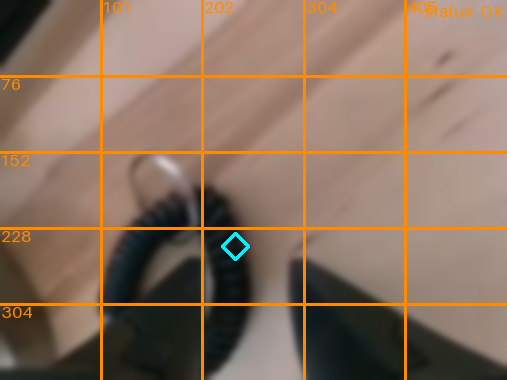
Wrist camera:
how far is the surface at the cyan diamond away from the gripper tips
9 mm

